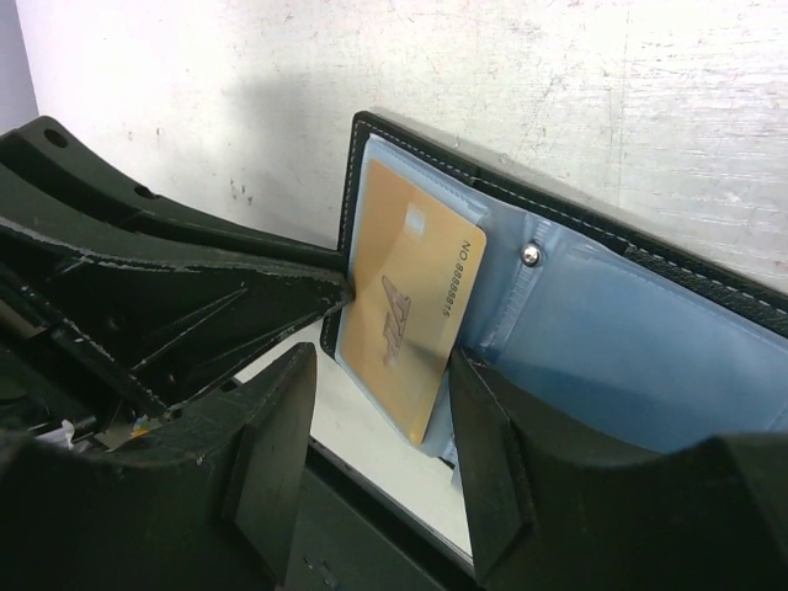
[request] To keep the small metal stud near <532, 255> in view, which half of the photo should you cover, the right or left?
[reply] Left
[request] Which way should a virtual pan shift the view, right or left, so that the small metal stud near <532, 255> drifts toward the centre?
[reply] Right
